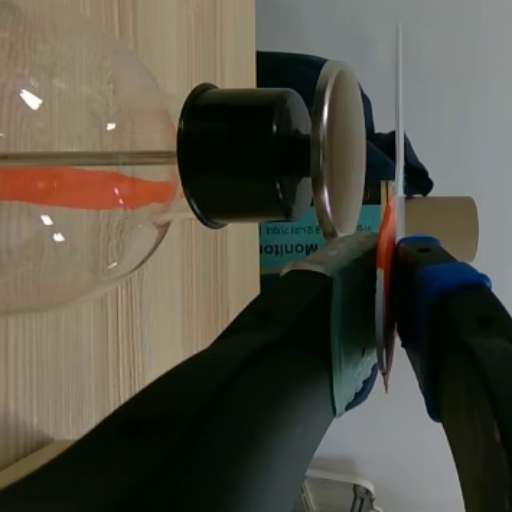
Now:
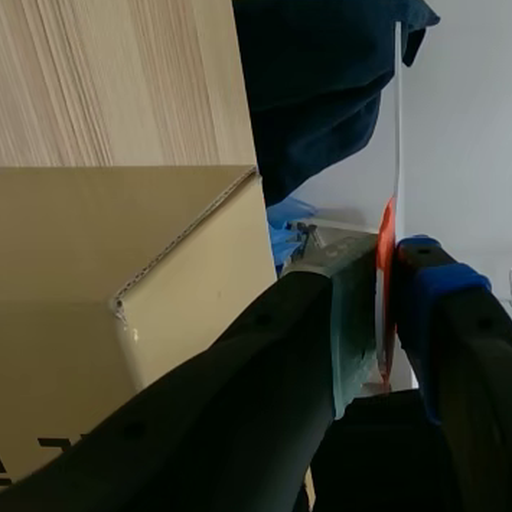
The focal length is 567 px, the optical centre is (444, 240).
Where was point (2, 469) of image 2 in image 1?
out of view
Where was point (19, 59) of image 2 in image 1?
[94, 346]
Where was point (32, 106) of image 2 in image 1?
[94, 383]
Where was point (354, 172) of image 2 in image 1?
[348, 419]
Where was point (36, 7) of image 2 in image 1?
[116, 303]
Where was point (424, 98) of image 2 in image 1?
hidden
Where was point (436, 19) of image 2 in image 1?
hidden
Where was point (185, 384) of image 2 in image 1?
on the gripper
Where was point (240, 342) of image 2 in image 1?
on the gripper
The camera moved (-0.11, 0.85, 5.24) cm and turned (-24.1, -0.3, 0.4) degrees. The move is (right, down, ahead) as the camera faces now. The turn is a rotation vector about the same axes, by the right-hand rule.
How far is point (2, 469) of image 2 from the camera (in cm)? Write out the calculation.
Same point in image 1: out of view, so can't triangulate
Estimated depth ≈ 14.7 cm
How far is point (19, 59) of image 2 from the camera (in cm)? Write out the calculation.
Same point in image 1: (94, 346)
Lens distortion: too large to triangulate
Estimated depth ≈ 22.7 cm
